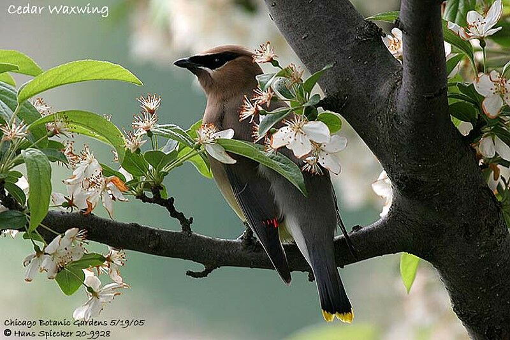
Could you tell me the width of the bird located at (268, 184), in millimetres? 47 millimetres
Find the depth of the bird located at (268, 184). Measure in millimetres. 692 millimetres
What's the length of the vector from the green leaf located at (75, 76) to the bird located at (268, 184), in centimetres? 17.0 centimetres
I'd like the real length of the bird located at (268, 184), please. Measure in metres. 0.169 metres
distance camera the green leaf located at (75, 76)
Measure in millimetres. 555 millimetres
